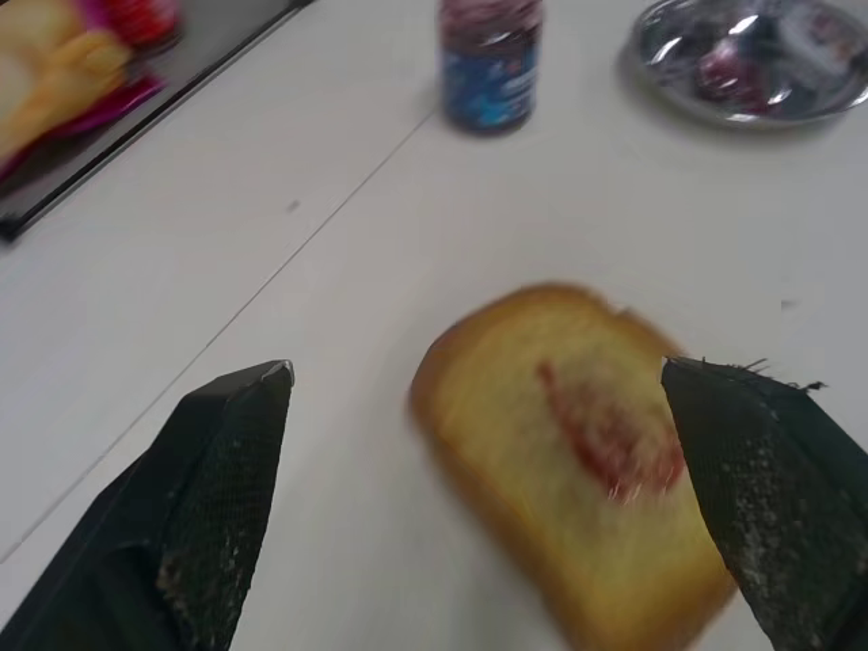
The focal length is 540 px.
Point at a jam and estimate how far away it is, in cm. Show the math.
Pixel: (490, 37)
Edges: (442, 66), (536, 66)
Size in pixels = 536 − 442 = 94 px
Physical size ≈ 5.2 cm
Distance from the camera = focal length × physical size ÷ size in pixels = 540 × 5.2 ÷ 94 = 29.9 cm
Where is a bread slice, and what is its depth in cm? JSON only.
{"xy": [537, 399], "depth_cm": 20.7}
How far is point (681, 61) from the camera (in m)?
0.341
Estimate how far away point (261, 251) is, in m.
0.289
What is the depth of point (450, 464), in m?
0.199
